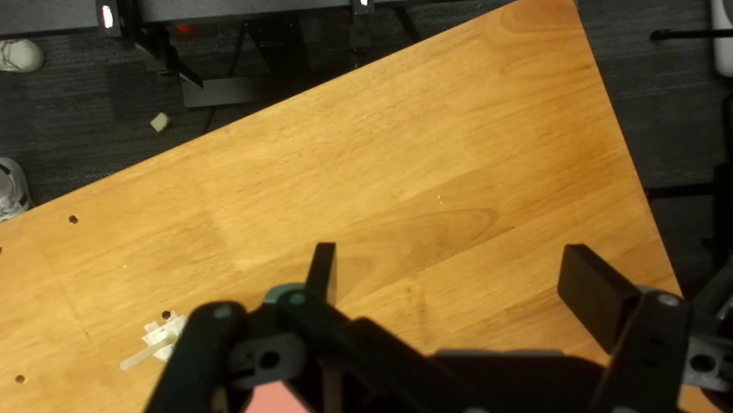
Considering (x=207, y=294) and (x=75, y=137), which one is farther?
(x=75, y=137)

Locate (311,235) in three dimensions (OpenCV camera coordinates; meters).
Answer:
(-0.059, 0.028, 0.438)

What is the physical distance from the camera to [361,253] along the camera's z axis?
0.443 metres

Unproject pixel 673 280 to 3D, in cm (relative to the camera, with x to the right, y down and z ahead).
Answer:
(34.0, 7.9, 47.0)

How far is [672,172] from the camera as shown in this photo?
1.282 m

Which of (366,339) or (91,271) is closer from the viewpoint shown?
(366,339)

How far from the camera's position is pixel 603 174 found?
0.456m

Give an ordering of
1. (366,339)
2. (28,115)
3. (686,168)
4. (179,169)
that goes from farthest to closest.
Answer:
(686,168), (28,115), (179,169), (366,339)

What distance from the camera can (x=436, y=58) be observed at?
0.435 meters

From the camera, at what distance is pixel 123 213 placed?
423 mm

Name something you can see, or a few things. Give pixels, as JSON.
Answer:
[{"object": "bowl", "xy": [276, 399]}]

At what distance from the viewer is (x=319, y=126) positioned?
431 mm

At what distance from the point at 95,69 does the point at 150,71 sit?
0.141 m

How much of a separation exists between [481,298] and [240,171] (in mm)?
288

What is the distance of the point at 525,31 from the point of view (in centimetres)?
44.0

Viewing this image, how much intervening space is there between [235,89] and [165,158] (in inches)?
31.02

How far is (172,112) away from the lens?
3.723 feet

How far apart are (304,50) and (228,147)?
83.1 centimetres
